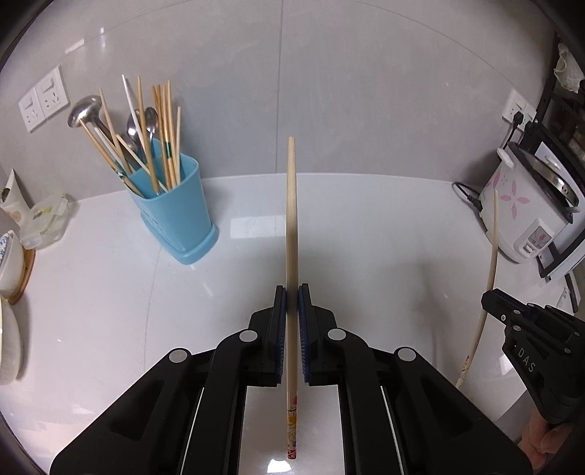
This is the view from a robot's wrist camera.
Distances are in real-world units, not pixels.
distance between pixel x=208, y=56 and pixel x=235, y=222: 26.8 centimeters
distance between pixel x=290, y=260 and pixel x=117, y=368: 29.8 centimeters
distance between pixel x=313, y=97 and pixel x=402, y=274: 31.0 centimeters
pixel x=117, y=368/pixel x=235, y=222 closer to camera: pixel x=117, y=368
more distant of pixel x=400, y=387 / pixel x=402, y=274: pixel x=402, y=274
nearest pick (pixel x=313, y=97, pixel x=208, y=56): pixel x=208, y=56
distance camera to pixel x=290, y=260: 13.2 centimeters
